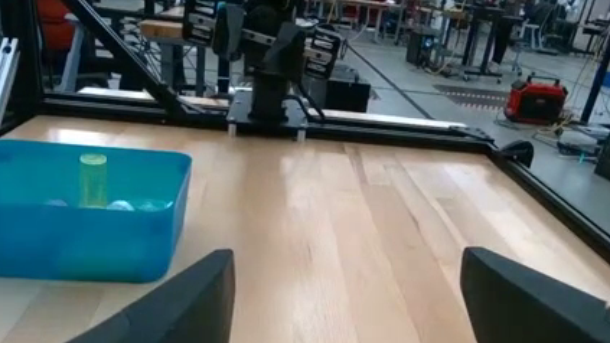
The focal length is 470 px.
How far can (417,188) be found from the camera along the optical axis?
24.33 inches

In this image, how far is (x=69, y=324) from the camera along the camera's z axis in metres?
0.317

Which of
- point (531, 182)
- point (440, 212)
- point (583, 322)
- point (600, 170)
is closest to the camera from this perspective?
point (583, 322)

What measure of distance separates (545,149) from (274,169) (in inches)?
133.68

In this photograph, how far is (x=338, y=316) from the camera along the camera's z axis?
0.355m

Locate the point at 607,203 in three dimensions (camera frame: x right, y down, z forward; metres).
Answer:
(1.739, 0.187, 2.617)

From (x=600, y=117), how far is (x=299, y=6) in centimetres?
387.0

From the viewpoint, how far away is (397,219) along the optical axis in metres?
0.521

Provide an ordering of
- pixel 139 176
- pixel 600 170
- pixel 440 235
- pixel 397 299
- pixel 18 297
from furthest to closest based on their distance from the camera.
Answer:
pixel 600 170 → pixel 440 235 → pixel 139 176 → pixel 397 299 → pixel 18 297

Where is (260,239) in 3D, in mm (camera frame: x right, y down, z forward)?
(-43, 66, 449)

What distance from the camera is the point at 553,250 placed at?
49.5 centimetres

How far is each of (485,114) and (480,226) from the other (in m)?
3.187

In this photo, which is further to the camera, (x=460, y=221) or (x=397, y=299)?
(x=460, y=221)

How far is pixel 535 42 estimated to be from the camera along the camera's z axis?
13.871 feet

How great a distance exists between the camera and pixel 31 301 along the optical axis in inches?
13.10

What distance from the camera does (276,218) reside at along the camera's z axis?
0.493 m

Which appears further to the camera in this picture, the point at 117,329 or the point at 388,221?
the point at 388,221

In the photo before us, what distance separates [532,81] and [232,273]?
13.986 feet

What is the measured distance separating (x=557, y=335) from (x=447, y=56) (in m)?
4.701

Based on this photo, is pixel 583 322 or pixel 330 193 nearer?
pixel 583 322

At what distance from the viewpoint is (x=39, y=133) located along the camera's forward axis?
0.654 metres

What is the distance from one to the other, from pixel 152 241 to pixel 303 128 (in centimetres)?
42.8

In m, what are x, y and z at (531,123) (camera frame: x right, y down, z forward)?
(1.775, -0.376, 3.627)
